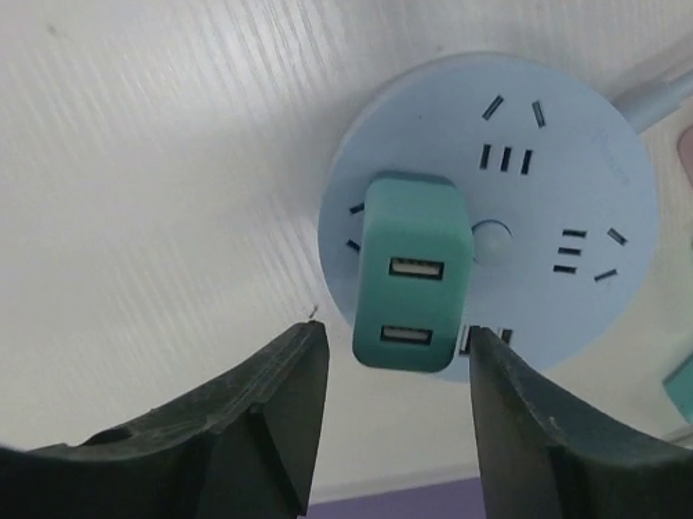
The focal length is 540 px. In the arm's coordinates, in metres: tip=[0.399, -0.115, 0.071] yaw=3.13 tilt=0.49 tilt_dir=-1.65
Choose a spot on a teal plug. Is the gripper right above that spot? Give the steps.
Teal plug: at (416, 251)
Spot straight below the gripper: (395, 332)
Offset right in the picture ≈ 0.006 m
Offset up in the picture ≈ 0.030 m
Picture right, in the arm's axes = (cos(yaw), sin(yaw)) = (cos(3.13), sin(3.13)) = (-1.000, 0.012)
Picture up, in the arm's axes = (-sin(yaw), cos(yaw)) = (-0.012, -1.000)
Move = offset right × picture right + offset up × picture up = 0.006 × (-1.000, 0.012) + 0.030 × (-0.012, -1.000) = (-0.006, -0.030) m
New position = tip + move = (0.399, -0.115) + (-0.006, -0.030) = (0.393, -0.145) m
Distance to move = √((-0.006)² + (-0.030)²) = 0.031 m
Lined up (within 0.02 m)? 0.031 ≥ 0.02, so no
